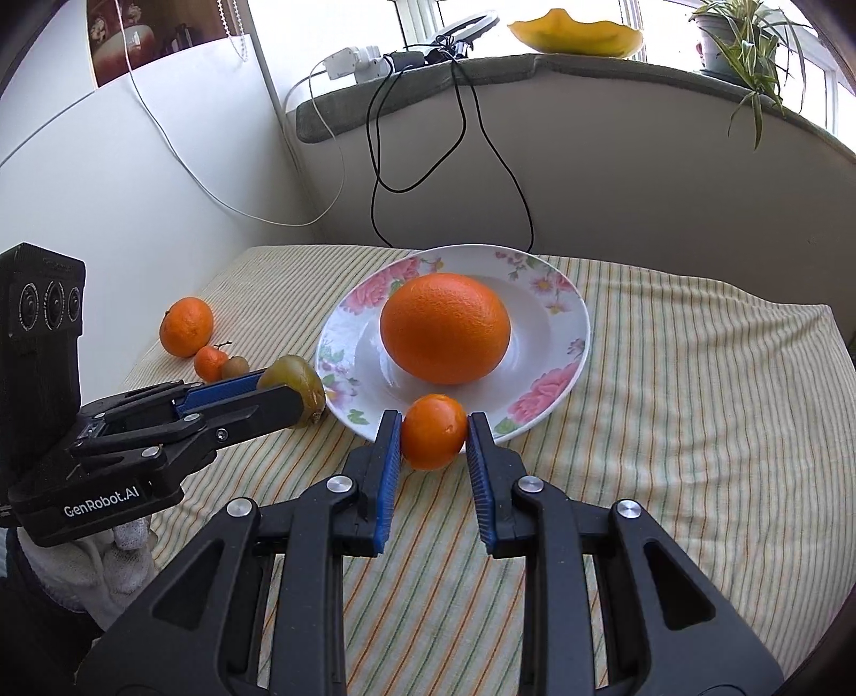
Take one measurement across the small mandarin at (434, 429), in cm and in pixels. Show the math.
Actual size ≈ 2.7 cm
Endpoints: (434, 394), (434, 469)
Apparent size = 469 − 394 = 75 px
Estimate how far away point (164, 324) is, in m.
0.281
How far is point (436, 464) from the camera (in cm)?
11.0
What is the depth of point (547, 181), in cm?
39.9
